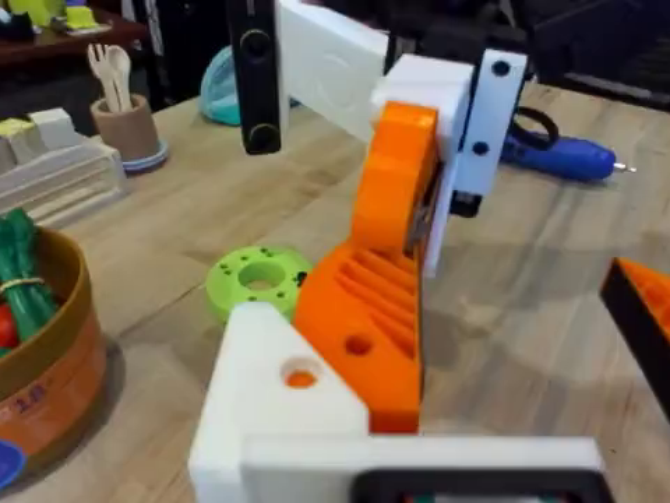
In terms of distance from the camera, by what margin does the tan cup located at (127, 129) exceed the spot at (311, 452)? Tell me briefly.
Roughly 47.4 cm.
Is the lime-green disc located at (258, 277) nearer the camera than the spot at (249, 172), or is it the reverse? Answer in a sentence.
That's the lime-green disc located at (258, 277).
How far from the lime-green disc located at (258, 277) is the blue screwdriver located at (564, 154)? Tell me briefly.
roughly 38.7 cm
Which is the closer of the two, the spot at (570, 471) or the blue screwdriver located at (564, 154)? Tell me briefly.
The spot at (570, 471), I think.
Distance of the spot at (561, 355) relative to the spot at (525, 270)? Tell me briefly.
About 10.3 cm apart.
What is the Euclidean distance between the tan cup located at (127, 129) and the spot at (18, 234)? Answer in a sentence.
I'd say 27.7 cm.
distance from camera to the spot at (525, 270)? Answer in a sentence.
I'd say 46.1 cm.
